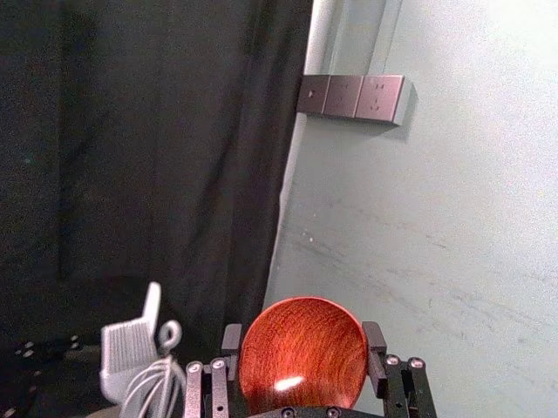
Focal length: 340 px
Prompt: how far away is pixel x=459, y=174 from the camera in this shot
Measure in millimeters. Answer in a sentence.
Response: From the lens, pixel x=459, y=174 is about 595 millimeters away.

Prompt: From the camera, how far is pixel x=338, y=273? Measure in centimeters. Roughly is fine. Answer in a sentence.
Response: Seen from the camera, pixel x=338, y=273 lies at a depth of 78 centimeters.

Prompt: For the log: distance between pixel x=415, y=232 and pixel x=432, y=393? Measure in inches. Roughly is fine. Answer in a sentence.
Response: The distance from pixel x=415, y=232 to pixel x=432, y=393 is 12 inches.

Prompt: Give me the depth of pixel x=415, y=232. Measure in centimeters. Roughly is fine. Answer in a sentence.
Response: The range from the camera to pixel x=415, y=232 is 65 centimeters.

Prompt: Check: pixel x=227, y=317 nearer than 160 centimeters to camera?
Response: Yes.

